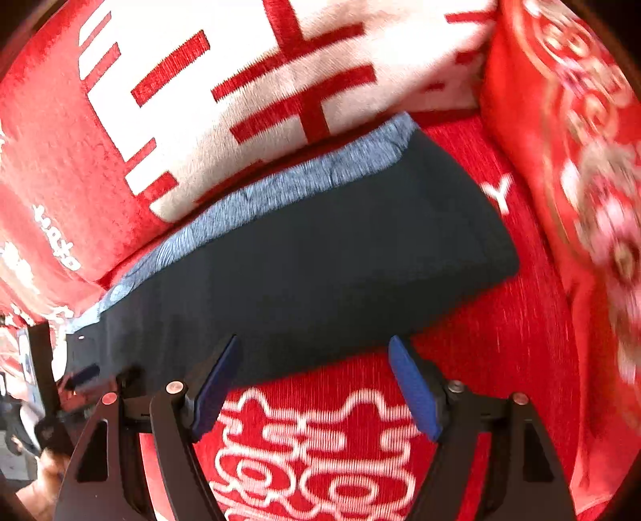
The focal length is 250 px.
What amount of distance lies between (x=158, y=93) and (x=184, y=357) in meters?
0.28

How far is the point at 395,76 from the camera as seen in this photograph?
0.16 m

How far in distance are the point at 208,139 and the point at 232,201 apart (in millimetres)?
74

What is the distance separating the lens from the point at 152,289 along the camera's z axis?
29.6 cm

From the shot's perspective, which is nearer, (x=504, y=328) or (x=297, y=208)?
(x=504, y=328)

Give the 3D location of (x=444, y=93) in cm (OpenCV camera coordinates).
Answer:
(13.9, -19.5, 18.9)

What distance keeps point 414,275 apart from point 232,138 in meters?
0.20

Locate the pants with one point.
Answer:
[305,273]

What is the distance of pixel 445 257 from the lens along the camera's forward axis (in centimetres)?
17.3

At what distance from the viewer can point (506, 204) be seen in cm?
17.3

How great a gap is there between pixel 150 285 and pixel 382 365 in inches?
12.60

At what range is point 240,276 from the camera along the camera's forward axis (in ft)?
0.79

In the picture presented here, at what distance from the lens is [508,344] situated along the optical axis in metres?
0.15

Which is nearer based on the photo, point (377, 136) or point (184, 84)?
point (184, 84)

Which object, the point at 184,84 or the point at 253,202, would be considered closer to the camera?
the point at 184,84

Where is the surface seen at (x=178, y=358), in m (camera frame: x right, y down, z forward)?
(-0.167, 0.103, 0.251)

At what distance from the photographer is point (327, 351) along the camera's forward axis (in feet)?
0.66

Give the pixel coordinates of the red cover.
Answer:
(501,361)

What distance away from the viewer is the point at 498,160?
18.5 cm
